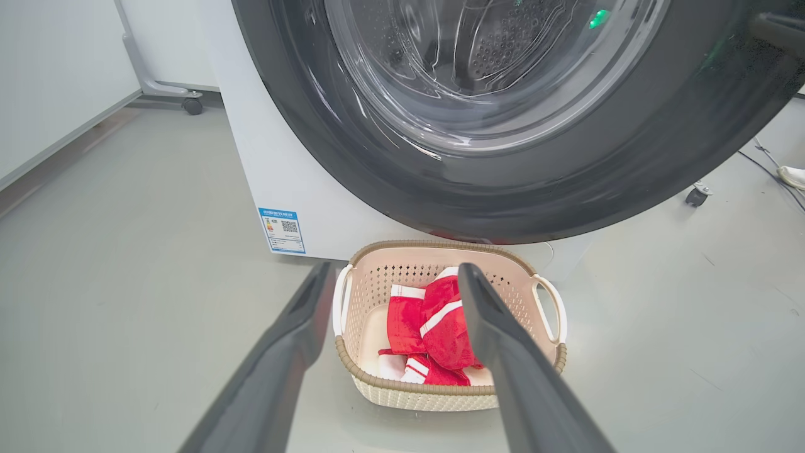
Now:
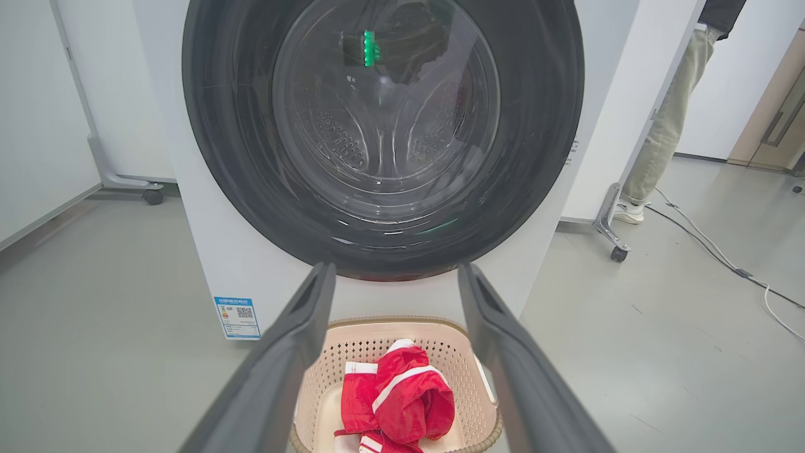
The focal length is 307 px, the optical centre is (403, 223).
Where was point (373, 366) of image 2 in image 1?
[421, 291]
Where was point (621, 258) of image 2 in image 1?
[698, 203]
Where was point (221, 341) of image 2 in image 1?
[267, 254]
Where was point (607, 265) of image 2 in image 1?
[683, 209]
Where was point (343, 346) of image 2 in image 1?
[390, 268]
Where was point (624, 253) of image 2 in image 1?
[703, 197]
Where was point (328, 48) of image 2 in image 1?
out of view
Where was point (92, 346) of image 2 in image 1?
[145, 250]
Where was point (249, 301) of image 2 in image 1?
[294, 214]
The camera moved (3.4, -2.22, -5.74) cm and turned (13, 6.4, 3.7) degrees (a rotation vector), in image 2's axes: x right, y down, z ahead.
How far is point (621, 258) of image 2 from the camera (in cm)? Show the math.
In image 1: (698, 203)
Lens distortion: too large to triangulate
Estimated depth: about 104.1 cm
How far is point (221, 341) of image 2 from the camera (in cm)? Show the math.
In image 1: (267, 254)
Lens distortion: small
With the camera's turn undone = (267, 254) rotated by (-13, -6.4, -3.7) degrees = (219, 343)
Parallax in x = 219 - 221 = -2 px, too small to triangulate
Estimated depth: about 59.8 cm
